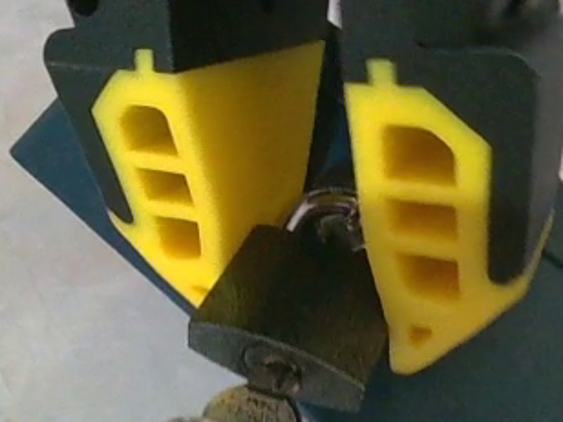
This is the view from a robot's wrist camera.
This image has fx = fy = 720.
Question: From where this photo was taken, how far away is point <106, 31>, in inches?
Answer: About 4.4 inches

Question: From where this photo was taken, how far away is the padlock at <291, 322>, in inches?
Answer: About 4.6 inches

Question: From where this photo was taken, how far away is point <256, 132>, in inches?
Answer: About 5.3 inches

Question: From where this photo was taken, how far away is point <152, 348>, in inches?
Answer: About 10.9 inches

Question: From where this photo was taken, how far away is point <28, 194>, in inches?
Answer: About 11.9 inches

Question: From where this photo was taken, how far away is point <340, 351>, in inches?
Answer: About 4.5 inches

